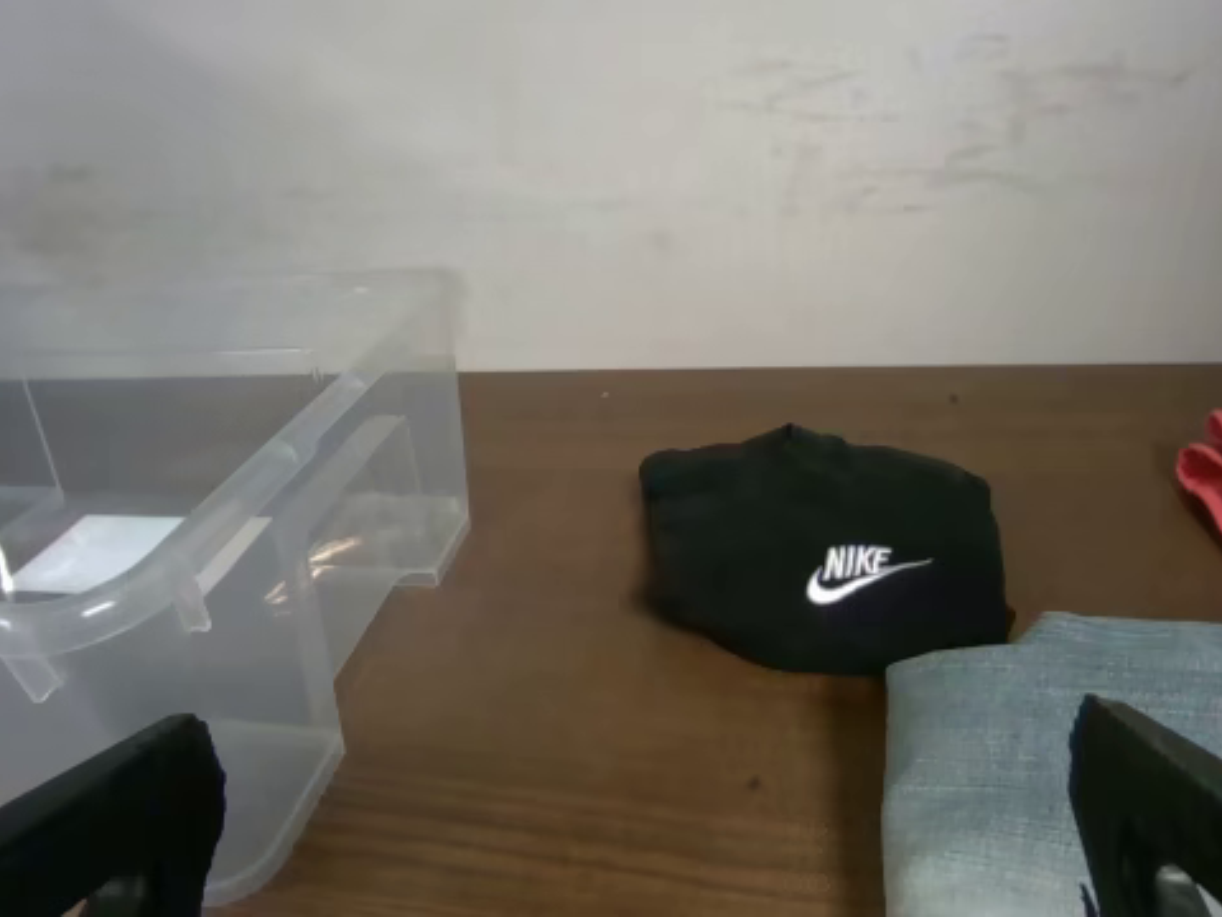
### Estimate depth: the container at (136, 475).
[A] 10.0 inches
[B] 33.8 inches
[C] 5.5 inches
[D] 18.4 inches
D

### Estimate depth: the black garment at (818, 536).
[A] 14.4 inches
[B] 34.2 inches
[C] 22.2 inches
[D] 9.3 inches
A

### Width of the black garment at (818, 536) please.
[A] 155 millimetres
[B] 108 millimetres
A

